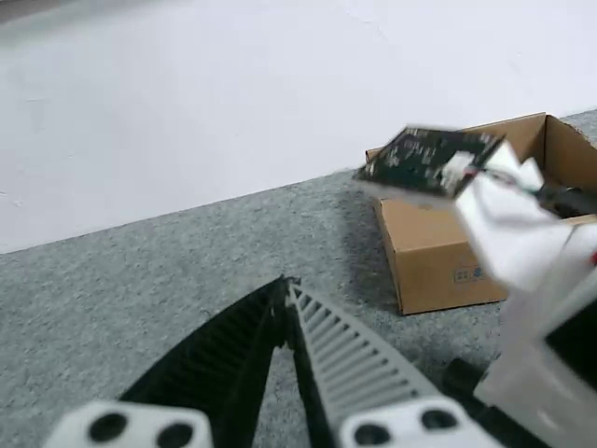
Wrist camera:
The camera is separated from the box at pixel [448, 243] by 9.2 inches.
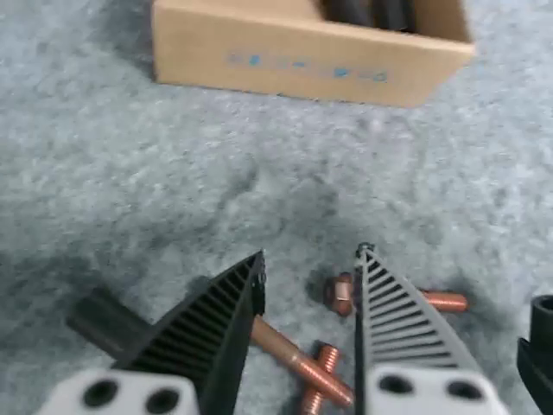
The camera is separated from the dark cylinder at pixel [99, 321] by 5.9 inches.
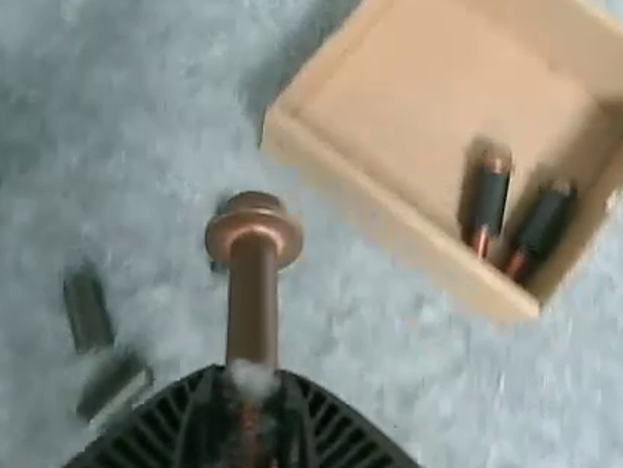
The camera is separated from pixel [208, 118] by 13.8 inches.
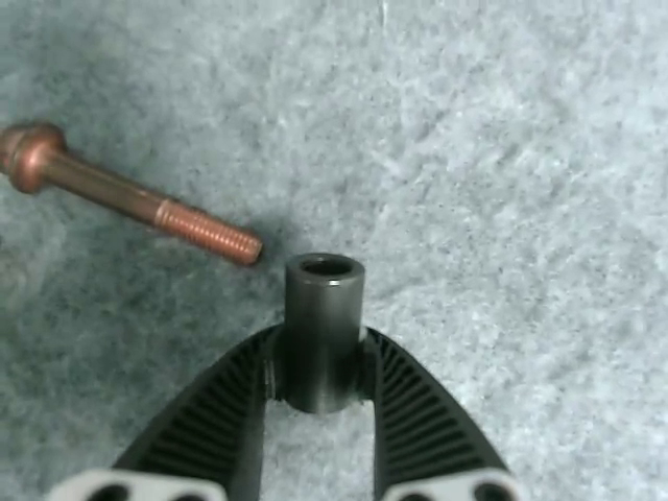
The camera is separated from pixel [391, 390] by 3.8 inches.
